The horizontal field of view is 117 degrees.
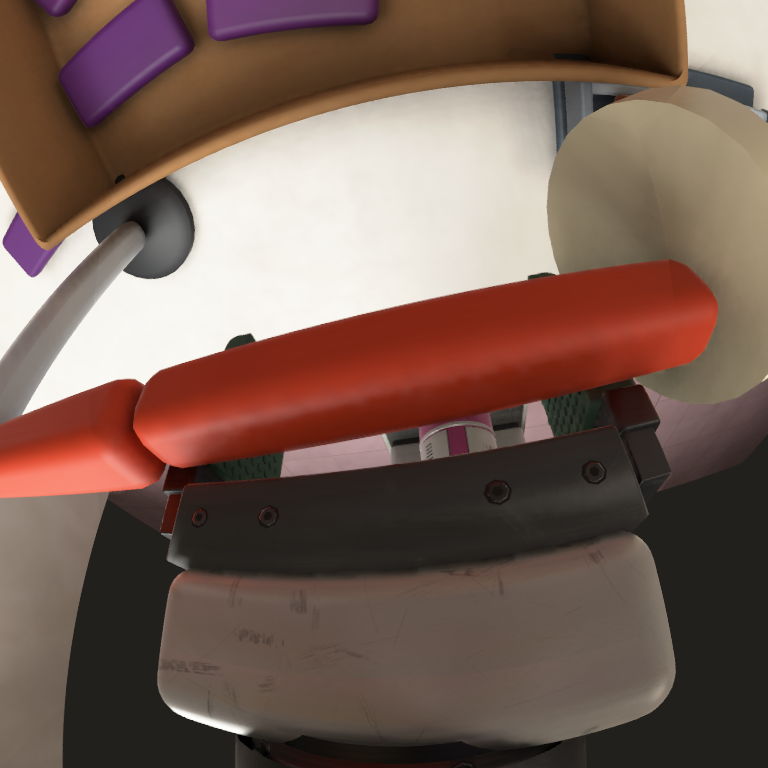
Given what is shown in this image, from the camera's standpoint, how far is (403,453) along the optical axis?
1.322 meters

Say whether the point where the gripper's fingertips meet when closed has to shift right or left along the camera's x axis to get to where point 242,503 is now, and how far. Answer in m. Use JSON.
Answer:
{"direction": "left", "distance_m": 0.033}

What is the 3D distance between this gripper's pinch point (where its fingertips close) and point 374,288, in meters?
0.219

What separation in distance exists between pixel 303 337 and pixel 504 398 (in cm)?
4.1

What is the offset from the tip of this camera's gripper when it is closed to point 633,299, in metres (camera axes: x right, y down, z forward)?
(0.044, -0.002, -0.071)

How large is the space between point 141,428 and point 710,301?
0.127 meters

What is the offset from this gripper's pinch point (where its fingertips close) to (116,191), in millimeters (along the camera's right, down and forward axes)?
(-151, -92, 20)

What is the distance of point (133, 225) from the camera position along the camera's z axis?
243 mm

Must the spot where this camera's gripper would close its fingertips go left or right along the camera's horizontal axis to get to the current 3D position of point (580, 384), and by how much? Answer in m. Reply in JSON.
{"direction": "right", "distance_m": 0.036}

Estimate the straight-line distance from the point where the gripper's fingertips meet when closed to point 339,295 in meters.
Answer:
0.226

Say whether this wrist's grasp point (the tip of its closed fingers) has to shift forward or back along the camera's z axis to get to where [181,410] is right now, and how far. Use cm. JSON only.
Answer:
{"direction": "back", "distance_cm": 6.1}

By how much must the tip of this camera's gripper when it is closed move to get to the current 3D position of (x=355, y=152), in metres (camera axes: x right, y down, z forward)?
(-0.025, -0.158, 0.111)

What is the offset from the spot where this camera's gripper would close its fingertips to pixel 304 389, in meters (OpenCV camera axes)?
(-0.018, 0.015, -0.064)

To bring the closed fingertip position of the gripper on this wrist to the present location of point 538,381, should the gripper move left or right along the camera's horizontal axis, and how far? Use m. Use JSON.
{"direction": "right", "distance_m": 0.025}

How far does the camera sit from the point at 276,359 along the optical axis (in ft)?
0.232

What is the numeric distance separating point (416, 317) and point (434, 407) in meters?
0.017

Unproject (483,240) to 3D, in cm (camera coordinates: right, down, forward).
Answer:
(8.5, -12.3, 29.8)

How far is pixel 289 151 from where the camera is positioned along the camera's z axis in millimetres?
238

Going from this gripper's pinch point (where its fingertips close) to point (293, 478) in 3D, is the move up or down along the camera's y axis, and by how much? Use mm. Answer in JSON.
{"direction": "down", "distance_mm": 33}

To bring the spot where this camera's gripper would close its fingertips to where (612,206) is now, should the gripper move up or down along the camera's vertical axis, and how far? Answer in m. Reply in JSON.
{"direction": "up", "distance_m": 0.037}
